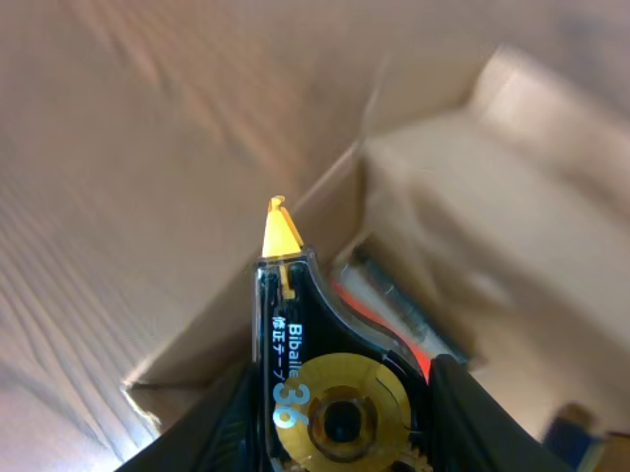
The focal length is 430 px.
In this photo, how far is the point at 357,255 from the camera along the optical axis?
263mm

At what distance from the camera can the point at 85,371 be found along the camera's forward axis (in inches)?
10.55

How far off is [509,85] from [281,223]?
9.40 inches

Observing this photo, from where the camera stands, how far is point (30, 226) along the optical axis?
30.5 cm

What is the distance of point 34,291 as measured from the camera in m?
0.288

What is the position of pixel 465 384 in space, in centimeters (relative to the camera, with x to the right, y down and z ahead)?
(2.8, 2.8, 7.8)

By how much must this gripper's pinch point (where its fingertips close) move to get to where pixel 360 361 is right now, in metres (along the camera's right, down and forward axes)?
(0.002, -0.010, -0.013)

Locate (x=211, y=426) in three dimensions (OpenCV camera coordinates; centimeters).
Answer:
(-1.6, 3.0, 6.8)

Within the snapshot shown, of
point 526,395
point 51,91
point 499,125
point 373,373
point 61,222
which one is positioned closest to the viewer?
point 373,373

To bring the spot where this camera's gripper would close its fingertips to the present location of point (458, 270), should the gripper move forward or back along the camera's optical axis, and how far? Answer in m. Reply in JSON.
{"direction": "forward", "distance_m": 0.138}

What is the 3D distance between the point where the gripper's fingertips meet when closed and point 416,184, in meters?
0.117

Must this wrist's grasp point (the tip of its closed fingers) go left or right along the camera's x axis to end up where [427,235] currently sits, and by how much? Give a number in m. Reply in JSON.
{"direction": "right", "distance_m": 0.049}

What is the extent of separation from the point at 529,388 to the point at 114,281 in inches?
10.39

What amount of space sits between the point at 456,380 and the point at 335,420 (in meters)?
0.024

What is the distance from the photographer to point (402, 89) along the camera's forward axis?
310 mm

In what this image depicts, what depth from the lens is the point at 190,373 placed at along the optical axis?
192mm

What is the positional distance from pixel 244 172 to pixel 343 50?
12.6cm

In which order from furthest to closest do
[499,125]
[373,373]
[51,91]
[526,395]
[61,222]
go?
1. [51,91]
2. [61,222]
3. [499,125]
4. [526,395]
5. [373,373]

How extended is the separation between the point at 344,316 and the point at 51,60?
37.6 cm

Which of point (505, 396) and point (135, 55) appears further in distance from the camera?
point (135, 55)

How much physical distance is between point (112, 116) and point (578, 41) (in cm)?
36.1

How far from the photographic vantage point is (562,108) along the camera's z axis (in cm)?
24.9

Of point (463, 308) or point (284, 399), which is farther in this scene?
point (463, 308)

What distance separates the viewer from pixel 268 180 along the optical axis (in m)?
0.299

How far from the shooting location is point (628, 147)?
23.5 centimetres

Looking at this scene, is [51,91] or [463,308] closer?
[463,308]

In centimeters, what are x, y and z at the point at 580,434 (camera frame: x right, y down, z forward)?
(14.8, 11.1, 22.5)
